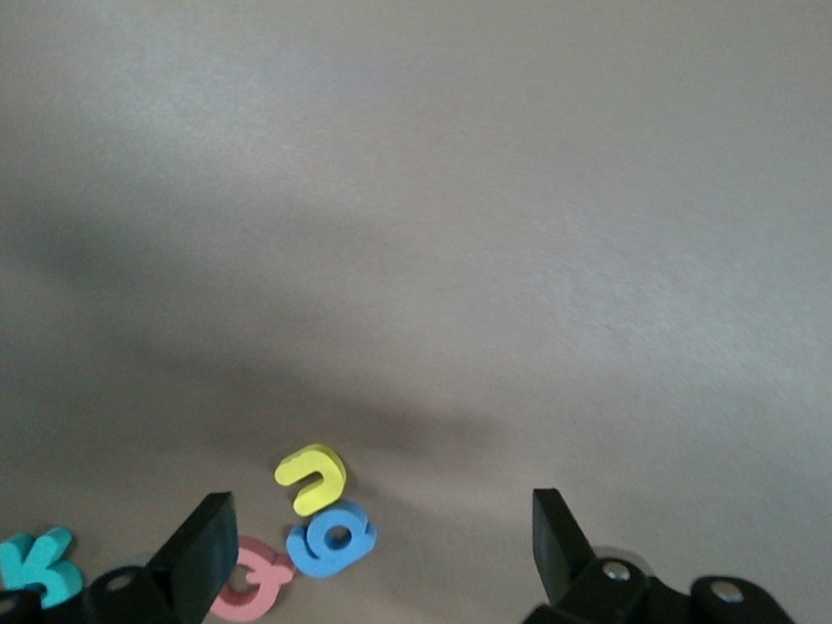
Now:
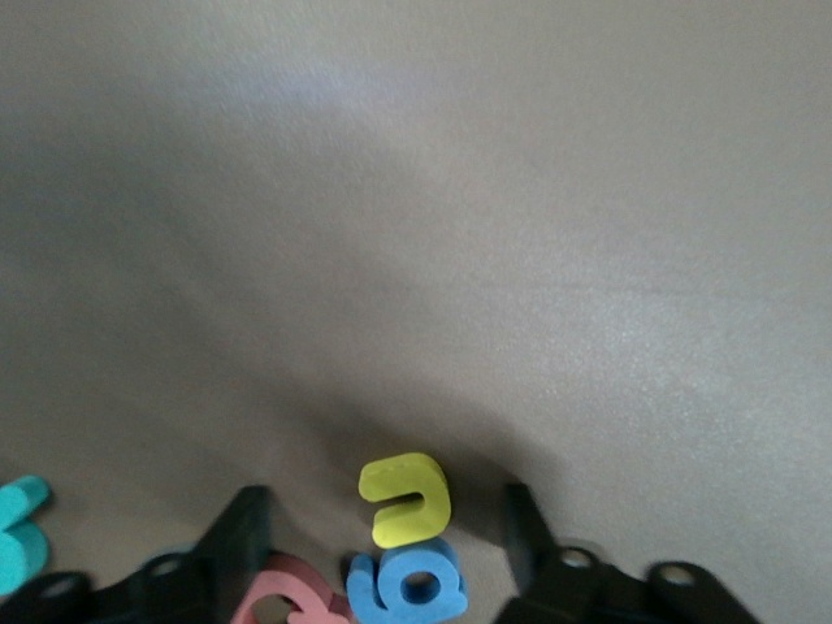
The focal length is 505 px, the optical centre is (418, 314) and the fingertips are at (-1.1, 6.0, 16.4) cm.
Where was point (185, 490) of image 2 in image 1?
[164, 511]
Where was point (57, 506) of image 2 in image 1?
[80, 544]
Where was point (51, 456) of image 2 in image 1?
[67, 510]
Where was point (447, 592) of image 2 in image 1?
[357, 536]
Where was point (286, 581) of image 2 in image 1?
[241, 553]
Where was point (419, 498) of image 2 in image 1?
[320, 475]
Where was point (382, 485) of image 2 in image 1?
[291, 472]
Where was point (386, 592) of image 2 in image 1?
[315, 546]
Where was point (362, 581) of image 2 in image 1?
[296, 543]
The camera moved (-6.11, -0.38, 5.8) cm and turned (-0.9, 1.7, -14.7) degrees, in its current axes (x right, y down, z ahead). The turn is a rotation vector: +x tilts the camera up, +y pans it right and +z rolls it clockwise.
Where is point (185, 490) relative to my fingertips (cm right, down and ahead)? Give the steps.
In image 1: (164, 511)
Lens distortion: small
Corrected for the turn = (164, 511) rotated by (0.9, -1.7, 14.7) degrees = (105, 432)
Disparity in x = 105 - 185 = -80 px
Pixels from centre = 105 - 418 = -313 px
Depth = (focal length * move right - pixels from centre * move ahead) / disparity = (505 * (-6.11) - (-313) * 5.8) / (-80) = (-3085.55 - (-1815.4)) / (-80) = -1270.15 / (-80) = 15.9 cm
Right of the camera = (x - centre x) * depth / focal length = (185 - 418) * 15.9 / 505 = -7.3 cm
Down from the camera = (y - centre y) * depth / focal length = (490 - 314) * 15.9 / 505 = 5.5 cm
From the fingertips = (right, down, depth) - fingertips = (-7.3, 5.5, 15.9) - (-1.1, 6.0, 16.4) = (-6.2, -0.5, -0.5) cm
Between the fingers? no
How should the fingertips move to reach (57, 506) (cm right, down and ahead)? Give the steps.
In image 1: (80, 544)
Lens distortion: small
Corrected for the turn = (80, 544) rotated by (0.9, -1.7, 14.7) degrees = (12, 443)
Disparity in y = 443 - 506 = -63 px
Pixels from centre = 443 - 314 = 129 px
Depth = (focal length * move down - pixels from centre * move ahead) / disparity = (505 * (-0.38) - 129 * 5.8) / (-63) = (-191.9 - 748.2) / (-63) = -940.1 / (-63) = 14.9 cm
Right of the camera: about -10.8 cm
Down from the camera: about 5.8 cm
From the fingertips = (right, down, depth) - fingertips = (-10.8, 5.8, 14.9) - (-1.1, 6.0, 16.4) = (-9.7, -0.2, -1.5) cm
Between the fingers? no
